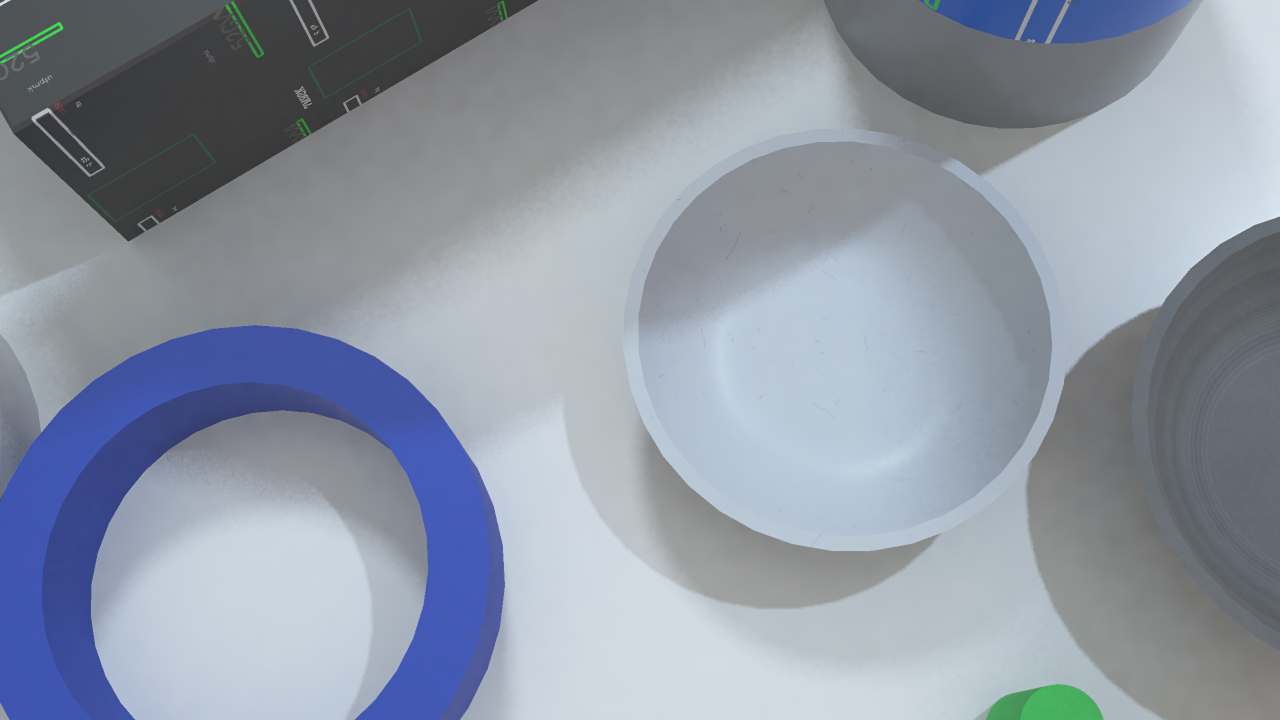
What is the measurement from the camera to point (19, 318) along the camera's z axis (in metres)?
0.319

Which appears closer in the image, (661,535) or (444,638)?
(444,638)

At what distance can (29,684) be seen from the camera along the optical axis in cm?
27.3

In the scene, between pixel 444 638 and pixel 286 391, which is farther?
pixel 286 391

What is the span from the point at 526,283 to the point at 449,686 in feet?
0.304

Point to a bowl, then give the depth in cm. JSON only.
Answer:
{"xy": [845, 339], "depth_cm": 30.8}

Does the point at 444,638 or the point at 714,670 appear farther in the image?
the point at 714,670

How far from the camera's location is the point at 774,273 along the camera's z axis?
0.313 meters

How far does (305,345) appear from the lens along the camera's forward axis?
0.290m

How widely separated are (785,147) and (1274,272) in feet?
0.344

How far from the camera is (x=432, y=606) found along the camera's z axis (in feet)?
0.902

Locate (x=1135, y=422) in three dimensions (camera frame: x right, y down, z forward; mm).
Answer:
(96, 12, 277)

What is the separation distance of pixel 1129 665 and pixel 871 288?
3.73 inches

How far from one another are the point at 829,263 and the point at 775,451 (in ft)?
0.145

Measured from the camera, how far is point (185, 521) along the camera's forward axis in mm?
305

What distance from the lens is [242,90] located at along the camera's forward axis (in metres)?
0.298

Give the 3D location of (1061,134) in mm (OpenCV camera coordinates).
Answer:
(96, -51, 324)

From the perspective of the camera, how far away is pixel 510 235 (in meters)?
0.321
